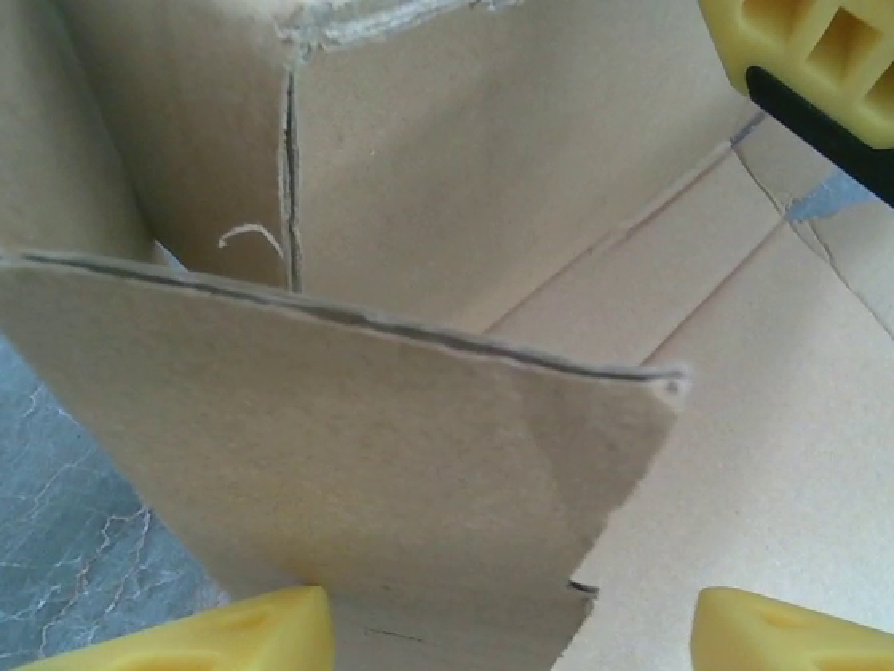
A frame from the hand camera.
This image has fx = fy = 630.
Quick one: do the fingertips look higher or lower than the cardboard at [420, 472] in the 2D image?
Lower.

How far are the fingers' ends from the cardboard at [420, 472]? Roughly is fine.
Roughly 38 millimeters.

